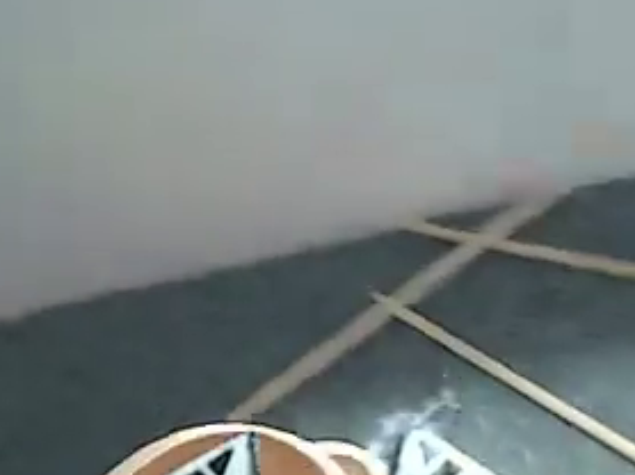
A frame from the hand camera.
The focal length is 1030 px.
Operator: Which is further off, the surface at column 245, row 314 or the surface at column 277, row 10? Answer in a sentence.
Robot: Seen from the camera, of the surface at column 245, row 314 and the surface at column 277, row 10 the further one is the surface at column 245, row 314.
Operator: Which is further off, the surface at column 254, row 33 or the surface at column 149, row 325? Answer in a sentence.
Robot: Seen from the camera, of the surface at column 254, row 33 and the surface at column 149, row 325 the further one is the surface at column 149, row 325.
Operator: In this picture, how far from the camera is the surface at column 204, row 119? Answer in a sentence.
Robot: Looking through the camera, the surface at column 204, row 119 is about 0.461 m away.
